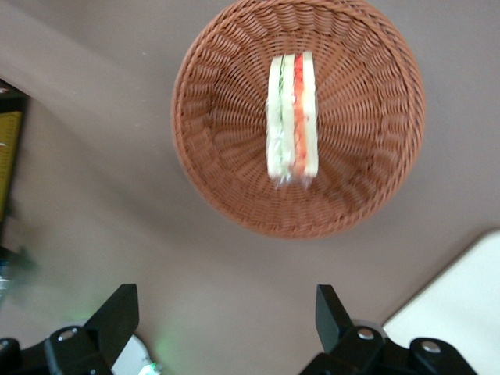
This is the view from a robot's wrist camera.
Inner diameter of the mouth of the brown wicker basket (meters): 0.28
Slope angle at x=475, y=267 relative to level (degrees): 1
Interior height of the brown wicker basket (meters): 0.05
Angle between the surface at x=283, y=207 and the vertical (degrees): 42
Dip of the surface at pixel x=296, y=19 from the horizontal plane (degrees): 55
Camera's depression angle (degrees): 66
